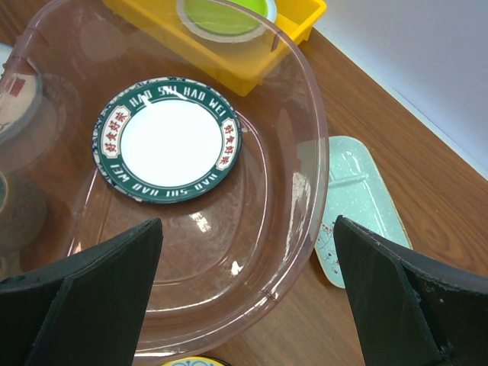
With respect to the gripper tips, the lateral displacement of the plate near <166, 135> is 124 millimetres left.
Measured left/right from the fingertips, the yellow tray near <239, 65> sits 14 millimetres left.
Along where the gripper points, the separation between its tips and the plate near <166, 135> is 264 millimetres.
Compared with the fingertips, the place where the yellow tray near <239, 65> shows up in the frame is higher.
